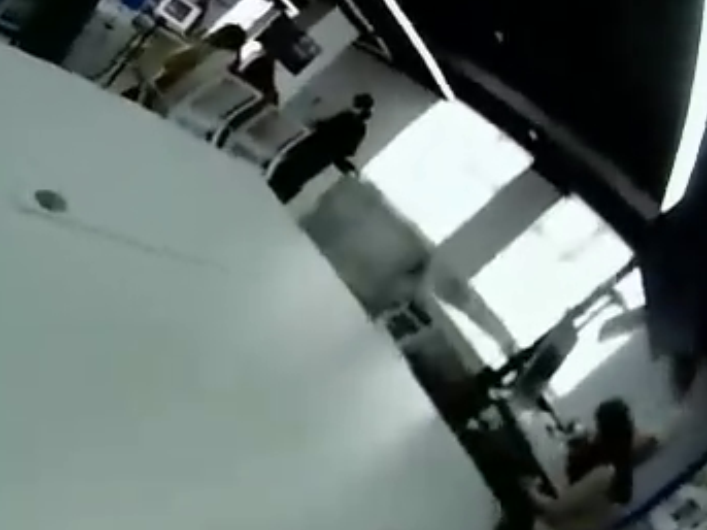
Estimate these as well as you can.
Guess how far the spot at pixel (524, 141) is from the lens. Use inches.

Its depth is about 192.3 inches.

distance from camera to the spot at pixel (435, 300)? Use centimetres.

Around 230.7 centimetres.

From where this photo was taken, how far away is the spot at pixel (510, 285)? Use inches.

It's 182.0 inches away.

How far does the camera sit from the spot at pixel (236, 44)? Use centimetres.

Roughly 235.1 centimetres from the viewpoint.

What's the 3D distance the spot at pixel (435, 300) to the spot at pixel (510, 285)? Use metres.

2.648 metres

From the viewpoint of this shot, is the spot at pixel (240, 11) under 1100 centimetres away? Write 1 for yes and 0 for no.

1

